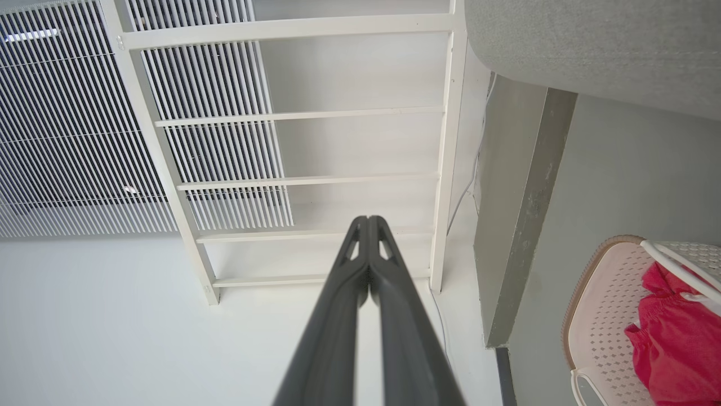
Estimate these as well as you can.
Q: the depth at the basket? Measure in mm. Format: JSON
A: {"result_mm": 439}
